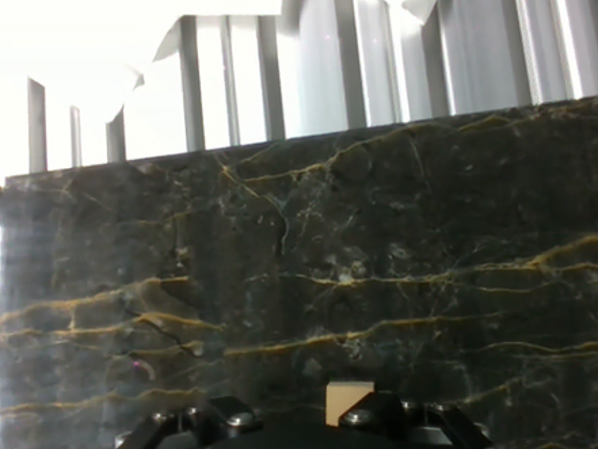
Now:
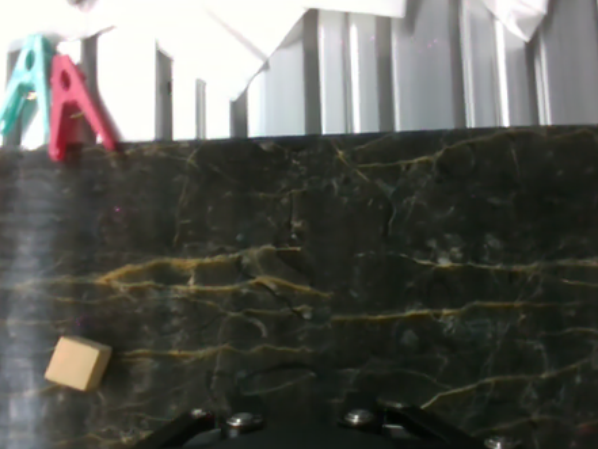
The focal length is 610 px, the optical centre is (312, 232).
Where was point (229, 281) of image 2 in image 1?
[112, 321]
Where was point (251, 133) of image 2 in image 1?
[129, 156]
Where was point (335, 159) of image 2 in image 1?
[220, 175]
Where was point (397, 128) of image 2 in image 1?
[287, 135]
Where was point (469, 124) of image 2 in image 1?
[367, 123]
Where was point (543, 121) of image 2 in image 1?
[452, 111]
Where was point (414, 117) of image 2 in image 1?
[305, 121]
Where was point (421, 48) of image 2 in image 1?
[309, 45]
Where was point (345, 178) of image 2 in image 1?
[231, 195]
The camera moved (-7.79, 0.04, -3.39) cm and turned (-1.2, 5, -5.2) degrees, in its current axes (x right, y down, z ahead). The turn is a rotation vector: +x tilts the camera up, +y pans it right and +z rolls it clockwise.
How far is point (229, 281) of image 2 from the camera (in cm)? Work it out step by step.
Same point in image 1: (112, 321)
Lens distortion: small
Without the rotation = (112, 321) rotated by (1.2, -5, 5.2) degrees = (45, 289)
Shift in x = 45 - 229 = -184 px
Pixels from centre = 45 - 312 = -267 px
Depth = (focal length * move right - pixels from centre * move ahead) / shift = (610 * (-7.79) - (-267) * (-3.39)) / (-184) = (-4751.9 - 905.13) / (-184) = -5657.03 / (-184) = 30.7 cm
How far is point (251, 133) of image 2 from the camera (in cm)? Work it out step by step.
Same point in image 1: (129, 156)
Lens distortion: small
Without the rotation = (129, 156) rotated by (1.2, -5, 5.2) degrees = (77, 121)
Shift in x = 77 - 251 = -174 px
Pixels from centre = 77 - 312 = -235 px
Depth = (focal length * move right - pixels from centre * move ahead) / shift = (610 * (-7.79) - (-235) * (-3.39)) / (-174) = (-4751.9 - 796.65) / (-174) = -5548.55 / (-174) = 31.9 cm
